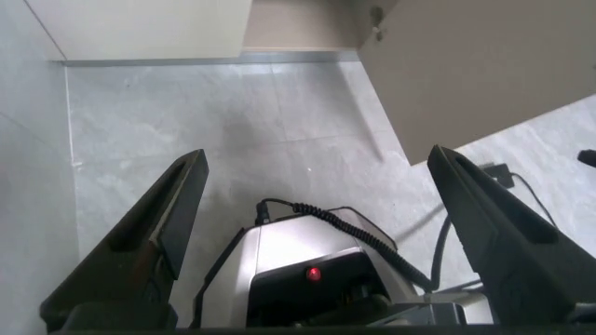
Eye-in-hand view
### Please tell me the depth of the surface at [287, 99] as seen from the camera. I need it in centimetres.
Depth: 97 cm.

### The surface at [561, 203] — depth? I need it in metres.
Roughly 1.25 m.

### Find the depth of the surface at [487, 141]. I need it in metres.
Around 1.19 m.

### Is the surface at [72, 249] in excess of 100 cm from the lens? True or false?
False.

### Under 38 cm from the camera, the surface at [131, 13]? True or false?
False.

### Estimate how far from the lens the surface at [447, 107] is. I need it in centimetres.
Maybe 73 cm.

